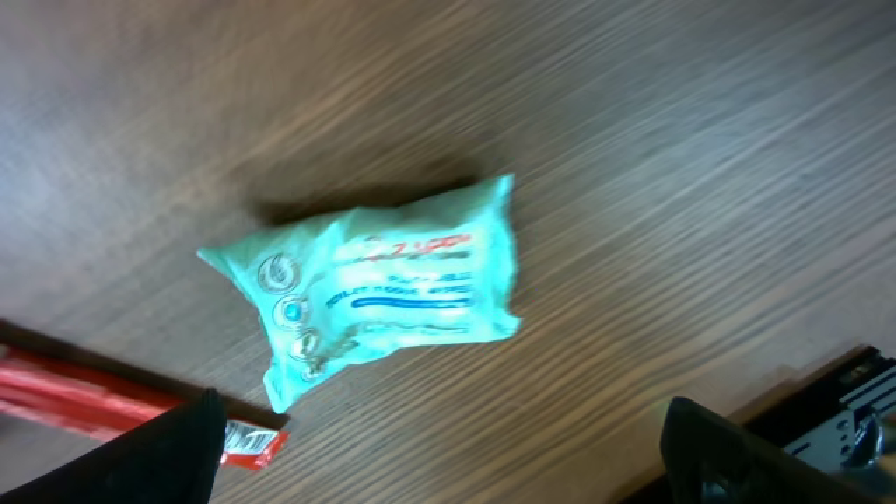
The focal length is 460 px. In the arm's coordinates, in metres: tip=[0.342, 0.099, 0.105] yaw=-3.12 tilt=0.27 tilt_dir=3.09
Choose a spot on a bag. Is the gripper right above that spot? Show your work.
Bag: pixel (368, 282)
Spot straight below the gripper: (382, 244)
Gap right in the image ≈ -0.005 m
Gap up in the image ≈ -0.018 m
Image right, in the arm's axes = (cos(yaw), sin(yaw)) = (cos(-3.12), sin(-3.12)) = (-1.000, -0.022)
Image up, in the arm's axes = (-sin(yaw), cos(yaw)) = (0.022, -1.000)
Move = gap right · image right + gap up · image up = -0.005 · (-1.000, -0.022) + (-0.018) · (0.022, -1.000) = (0.005, 0.018) m
Goal = tip + move = (0.342, 0.099) + (0.005, 0.018) = (0.347, 0.117) m
Distance to move = √(0.005² + 0.018²) = 0.019 m
Lined up (within 0.02 m)? 0.019 < 0.02, so yes
